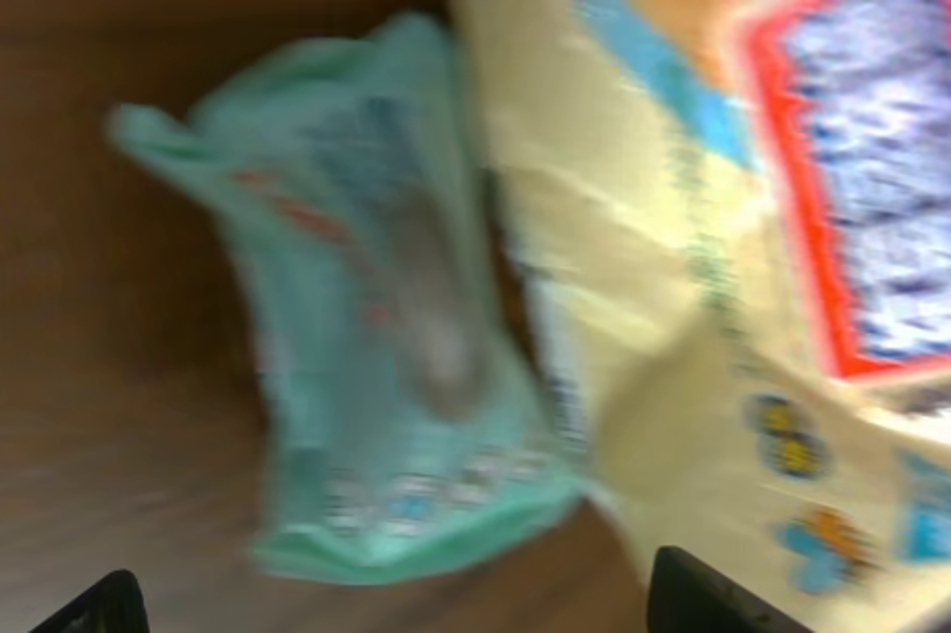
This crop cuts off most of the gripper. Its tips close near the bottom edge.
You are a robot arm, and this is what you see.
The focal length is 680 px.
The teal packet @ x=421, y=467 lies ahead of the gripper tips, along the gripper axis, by 4.8 centimetres.
